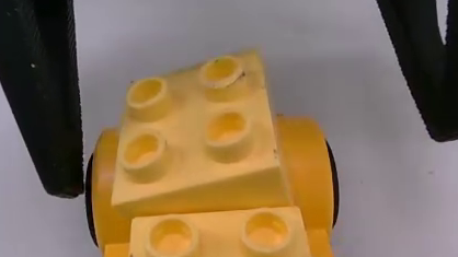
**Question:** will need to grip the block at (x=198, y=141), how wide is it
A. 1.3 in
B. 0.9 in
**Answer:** A

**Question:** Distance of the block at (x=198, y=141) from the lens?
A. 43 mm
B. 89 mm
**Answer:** B

